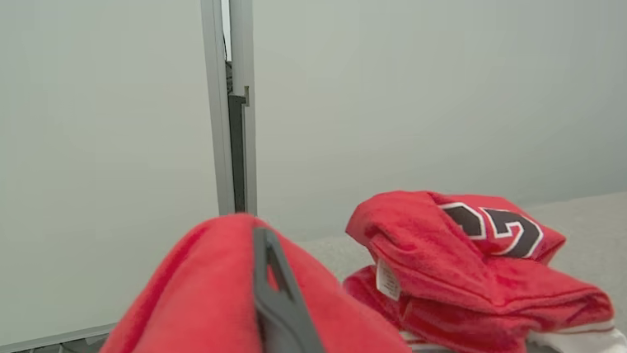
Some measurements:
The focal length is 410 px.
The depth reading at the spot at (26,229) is 59.9 cm.
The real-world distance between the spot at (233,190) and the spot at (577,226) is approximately 51.0 cm.
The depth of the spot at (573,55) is 90.8 cm.
